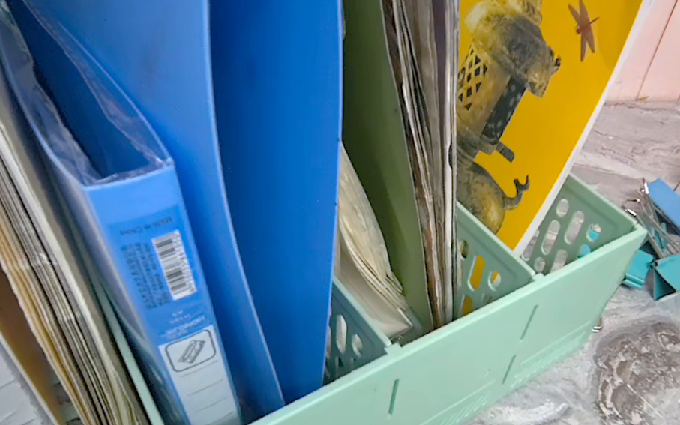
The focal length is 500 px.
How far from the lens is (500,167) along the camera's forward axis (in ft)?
0.943

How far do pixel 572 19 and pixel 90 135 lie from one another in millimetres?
210

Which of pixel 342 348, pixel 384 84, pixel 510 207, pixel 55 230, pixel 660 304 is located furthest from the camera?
pixel 660 304

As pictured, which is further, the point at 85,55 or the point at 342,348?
the point at 342,348

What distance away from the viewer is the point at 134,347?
0.610 ft

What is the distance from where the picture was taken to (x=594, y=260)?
226 millimetres

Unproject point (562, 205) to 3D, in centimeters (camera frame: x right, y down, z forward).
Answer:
(13.2, -0.3, 28.8)

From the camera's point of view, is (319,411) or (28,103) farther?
(319,411)

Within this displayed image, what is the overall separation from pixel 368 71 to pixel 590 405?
21.2 centimetres

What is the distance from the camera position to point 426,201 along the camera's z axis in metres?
0.205

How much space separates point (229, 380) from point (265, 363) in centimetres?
1.6

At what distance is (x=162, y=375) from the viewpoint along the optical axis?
159mm

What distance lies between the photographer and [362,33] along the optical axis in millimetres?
176

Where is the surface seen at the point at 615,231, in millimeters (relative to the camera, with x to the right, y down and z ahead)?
(150, 10, 256)

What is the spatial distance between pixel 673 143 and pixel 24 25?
55.3 cm

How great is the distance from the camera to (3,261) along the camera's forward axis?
0.149 metres

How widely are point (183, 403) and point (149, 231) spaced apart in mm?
67

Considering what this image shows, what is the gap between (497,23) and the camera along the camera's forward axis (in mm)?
275

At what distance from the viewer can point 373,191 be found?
0.805 ft

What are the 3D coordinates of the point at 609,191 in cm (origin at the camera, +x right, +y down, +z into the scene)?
(24.1, -1.7, 42.8)

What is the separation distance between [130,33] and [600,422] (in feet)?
0.886

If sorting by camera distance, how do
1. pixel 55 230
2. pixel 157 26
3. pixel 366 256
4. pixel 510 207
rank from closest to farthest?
pixel 157 26 → pixel 55 230 → pixel 366 256 → pixel 510 207

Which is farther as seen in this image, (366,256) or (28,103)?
(366,256)
